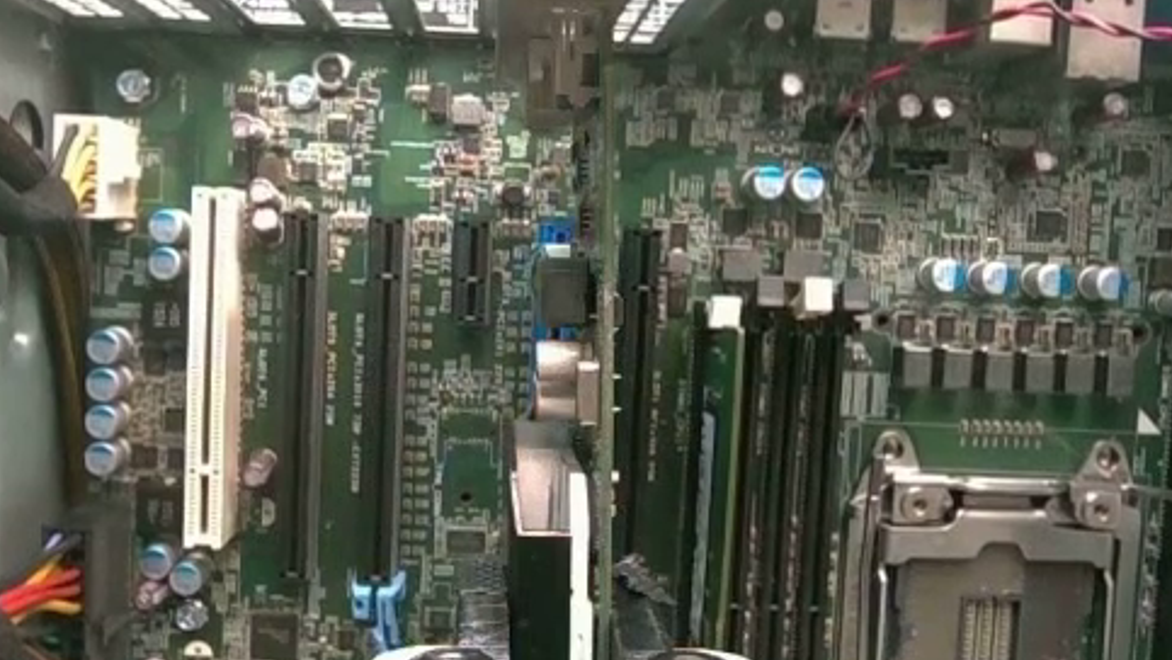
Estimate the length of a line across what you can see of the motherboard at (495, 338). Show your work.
Actual size: about 27.1 cm
Edges: (96, 305), (1167, 396)
Apparent size = sqrt((1167 - 96)^2 + (396 - 305)^2) = 1075 px
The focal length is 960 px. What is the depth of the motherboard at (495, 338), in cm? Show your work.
Depth = focal length * actual size / apparent size = 960 * 27.1 / 1075 = 24.2 cm
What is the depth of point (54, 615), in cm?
21.1
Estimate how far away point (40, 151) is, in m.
0.22
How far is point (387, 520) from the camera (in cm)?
23.7
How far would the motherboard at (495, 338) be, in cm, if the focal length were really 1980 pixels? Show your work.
Depth = focal length * actual size / apparent size = 1980 * 27.1 / 1075 = 49.9 cm
